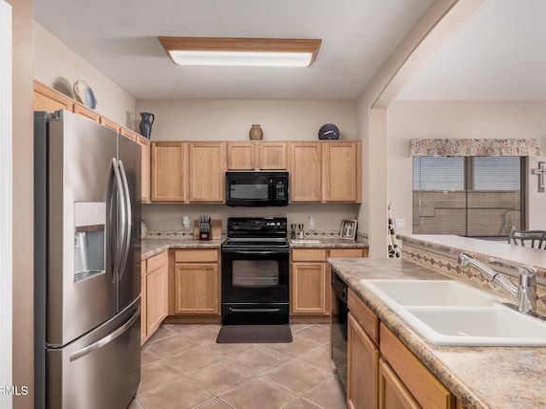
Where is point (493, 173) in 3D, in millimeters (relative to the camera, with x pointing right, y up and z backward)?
(3122, 441, -4462)

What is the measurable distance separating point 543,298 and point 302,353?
2080 millimetres

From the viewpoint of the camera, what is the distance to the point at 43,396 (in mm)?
1387

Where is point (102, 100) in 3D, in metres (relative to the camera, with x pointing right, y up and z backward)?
(-1.82, 1.11, -3.26)

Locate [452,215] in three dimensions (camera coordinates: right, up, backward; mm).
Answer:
(2536, -154, -4441)

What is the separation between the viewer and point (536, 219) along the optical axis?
4.40 metres

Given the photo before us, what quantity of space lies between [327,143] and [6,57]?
3.22m

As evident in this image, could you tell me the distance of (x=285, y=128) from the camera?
4196 mm

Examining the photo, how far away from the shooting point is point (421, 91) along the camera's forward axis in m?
4.01

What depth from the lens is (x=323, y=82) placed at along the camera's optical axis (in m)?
3.53

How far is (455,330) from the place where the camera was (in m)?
1.34

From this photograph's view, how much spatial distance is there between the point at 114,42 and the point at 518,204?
211 inches

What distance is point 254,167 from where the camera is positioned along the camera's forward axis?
387 centimetres

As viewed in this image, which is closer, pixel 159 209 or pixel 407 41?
pixel 407 41

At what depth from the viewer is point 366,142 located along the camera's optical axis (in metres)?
3.67

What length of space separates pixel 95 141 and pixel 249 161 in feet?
7.78

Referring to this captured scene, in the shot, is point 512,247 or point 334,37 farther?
point 334,37

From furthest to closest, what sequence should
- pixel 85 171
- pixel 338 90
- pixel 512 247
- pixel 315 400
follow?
pixel 338 90 → pixel 315 400 → pixel 512 247 → pixel 85 171

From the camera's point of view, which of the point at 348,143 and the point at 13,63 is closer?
the point at 13,63

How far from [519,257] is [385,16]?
1.83m

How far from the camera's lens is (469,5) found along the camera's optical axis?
188 cm

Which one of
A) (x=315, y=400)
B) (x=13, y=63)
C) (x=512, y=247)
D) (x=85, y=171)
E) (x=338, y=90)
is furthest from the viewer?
(x=338, y=90)

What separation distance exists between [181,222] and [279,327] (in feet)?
6.19
